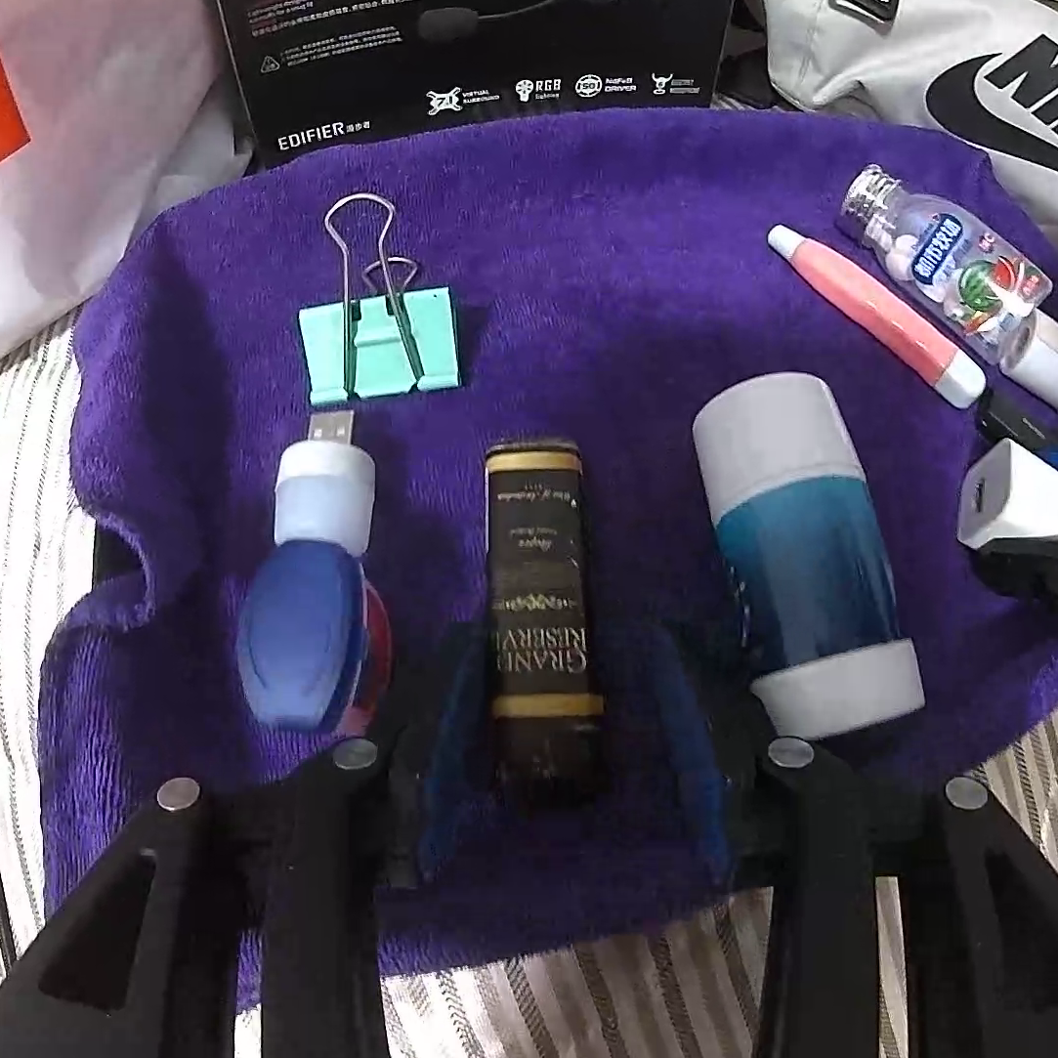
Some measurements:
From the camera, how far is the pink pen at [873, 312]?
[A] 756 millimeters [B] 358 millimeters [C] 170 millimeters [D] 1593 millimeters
[C]
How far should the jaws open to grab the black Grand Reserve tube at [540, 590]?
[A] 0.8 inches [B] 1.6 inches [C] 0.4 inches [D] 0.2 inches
[A]
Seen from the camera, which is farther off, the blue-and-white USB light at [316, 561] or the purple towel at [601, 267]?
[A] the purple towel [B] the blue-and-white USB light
[A]
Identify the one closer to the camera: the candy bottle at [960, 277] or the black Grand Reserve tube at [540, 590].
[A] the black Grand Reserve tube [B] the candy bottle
[A]
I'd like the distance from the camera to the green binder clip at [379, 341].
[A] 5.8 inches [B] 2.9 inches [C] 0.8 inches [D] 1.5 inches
[A]
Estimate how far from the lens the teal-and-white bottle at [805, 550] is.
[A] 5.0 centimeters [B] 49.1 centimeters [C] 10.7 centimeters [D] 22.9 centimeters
[C]
